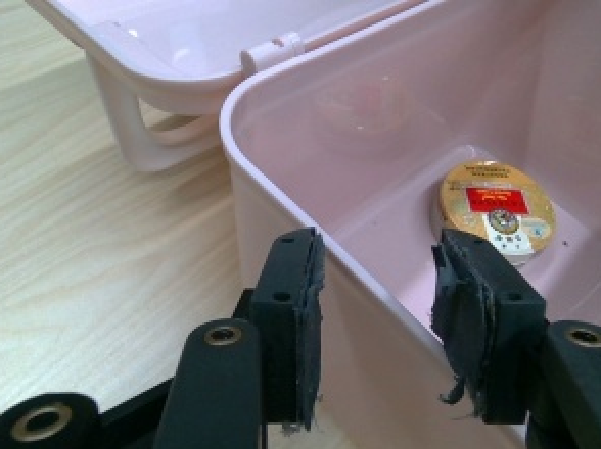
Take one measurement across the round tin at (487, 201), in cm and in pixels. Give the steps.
Physical size ≈ 6.9 cm
Edge pixels: (444, 179), (552, 236)
Size in pixels = √((552 - 444)² + (236 - 179)²) = 122 px
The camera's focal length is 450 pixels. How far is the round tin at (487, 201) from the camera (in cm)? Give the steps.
Depth = focal length × physical size / size in pixels = 450 × 6.9 / 122 = 25.5 cm
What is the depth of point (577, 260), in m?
0.275
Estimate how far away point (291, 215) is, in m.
0.118
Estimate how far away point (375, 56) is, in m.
0.191
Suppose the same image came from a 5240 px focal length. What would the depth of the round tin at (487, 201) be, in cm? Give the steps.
Depth = focal length × physical size / size in pixels = 5240 × 6.9 / 122 = 296.4 cm
